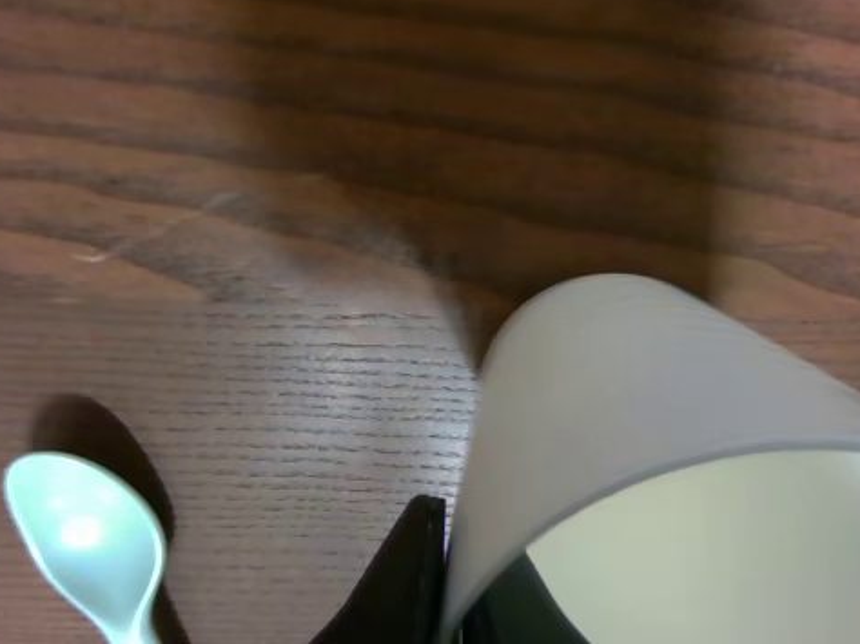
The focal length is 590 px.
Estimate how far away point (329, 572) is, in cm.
16.4
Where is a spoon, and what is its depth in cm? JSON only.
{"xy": [82, 516], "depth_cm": 13.9}
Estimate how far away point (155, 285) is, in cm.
13.1
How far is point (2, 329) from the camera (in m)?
0.13
